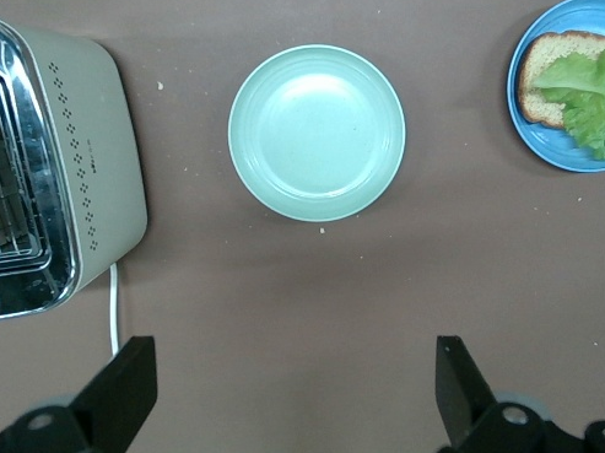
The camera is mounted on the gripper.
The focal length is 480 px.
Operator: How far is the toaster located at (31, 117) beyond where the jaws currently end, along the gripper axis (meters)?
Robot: 0.215m
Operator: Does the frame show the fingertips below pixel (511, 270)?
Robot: yes
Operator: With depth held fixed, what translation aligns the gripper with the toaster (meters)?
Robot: left: 0.224m, up: 0.082m
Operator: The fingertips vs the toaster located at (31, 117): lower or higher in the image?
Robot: lower
